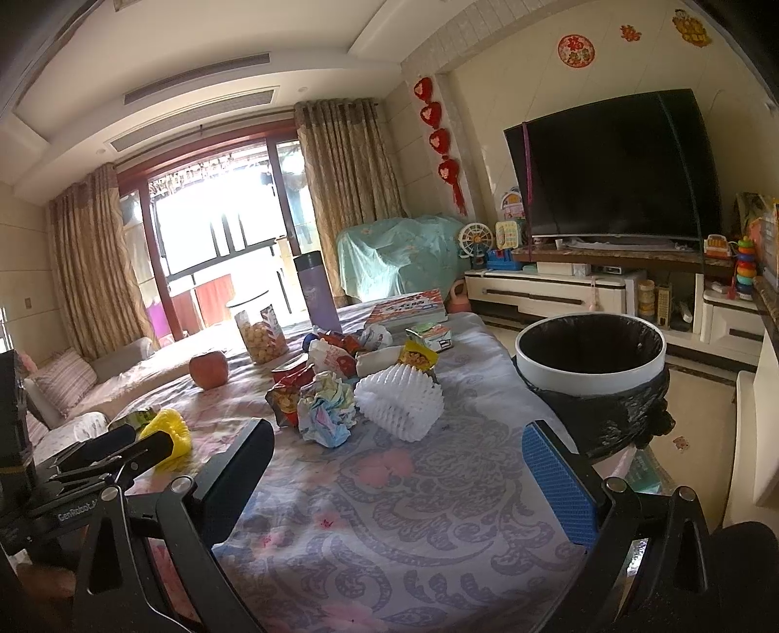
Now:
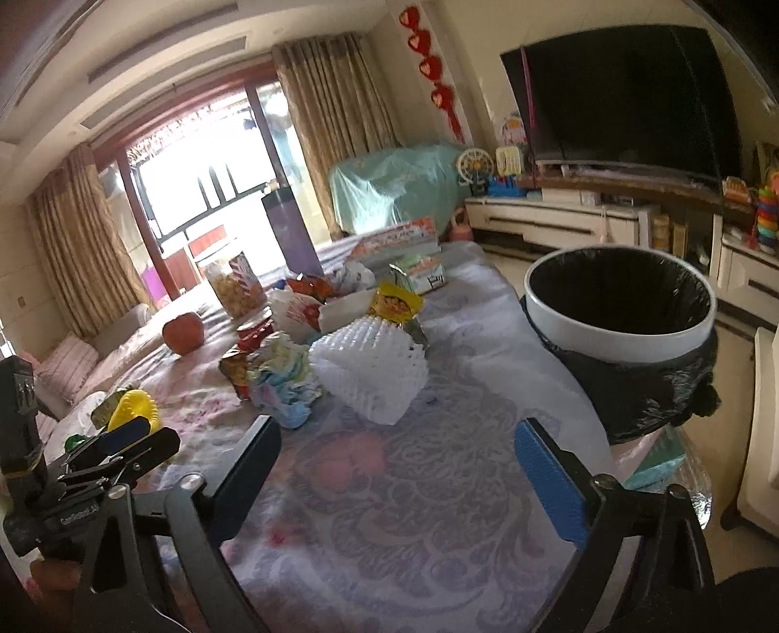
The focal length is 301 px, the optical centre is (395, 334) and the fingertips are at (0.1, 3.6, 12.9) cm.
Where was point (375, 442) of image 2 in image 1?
[404, 454]
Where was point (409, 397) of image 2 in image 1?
[430, 423]
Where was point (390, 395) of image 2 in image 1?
[418, 420]
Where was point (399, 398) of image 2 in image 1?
[424, 422]
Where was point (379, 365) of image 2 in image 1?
[411, 397]
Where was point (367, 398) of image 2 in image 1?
[399, 422]
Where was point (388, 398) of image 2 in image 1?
[416, 422]
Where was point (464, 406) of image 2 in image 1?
[470, 429]
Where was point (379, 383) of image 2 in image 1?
[410, 411]
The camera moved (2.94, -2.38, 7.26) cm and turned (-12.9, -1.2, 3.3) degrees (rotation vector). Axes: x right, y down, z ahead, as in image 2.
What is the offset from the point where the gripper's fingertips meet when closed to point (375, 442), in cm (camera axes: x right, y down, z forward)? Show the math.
Same point in image 1: (404, 454)
Lens distortion: small
With the camera's turn undone = (404, 454) rotated by (12.9, 1.2, -3.3) degrees = (414, 380)
Parallax in y = 380 − 442 = -62 px
Pixels from centre = 380 − 334 = 46 px
Depth = (focal length × move down − pixels from centre × move ahead) / parallax = (301 × (-2.38) − 46 × 7.26) / (-62) = (-716.38 − 333.96) / (-62) = -1050.34 / (-62) = 16.9 cm
Right of the camera ≈ -1.2 cm
Down from the camera ≈ 6.4 cm
Offset = (right, down, depth) − fingertips = (-1.2, 6.4, 16.9) − (0.1, 3.6, 12.9) = (-1.3, 2.8, 4.0) cm
If I closed now, would that point be between the fingertips? no
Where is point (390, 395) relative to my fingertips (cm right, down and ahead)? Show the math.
Same point in image 1: (418, 420)
Lens distortion: small
With the camera's turn undone = (418, 420) rotated by (12.9, 1.2, -3.3) degrees = (426, 349)
Parallax in y = 349 − 395 = -46 px
Pixels from centre = 349 − 334 = 15 px
Depth = (focal length × move down − pixels from centre × move ahead) / parallax = (301 × (-2.38) − 15 × 7.26) / (-46) = (-716.38 − 108.9) / (-46) = -825.28 / (-46) = 17.9 cm
Right of the camera = (x − centre x) × depth / focal length = (390 − 395) × 17.9 / 301 = -0.3 cm
Down from the camera = (y − centre y) × depth / focal length = (395 − 334) × 17.9 / 301 = 3.6 cm
Offset = (right, down, depth) − fingertips = (-0.3, 3.6, 17.9) − (0.1, 3.6, 12.9) = (-0.4, 0.0, 5.0) cm
If I closed now, would that point be between the fingertips? no
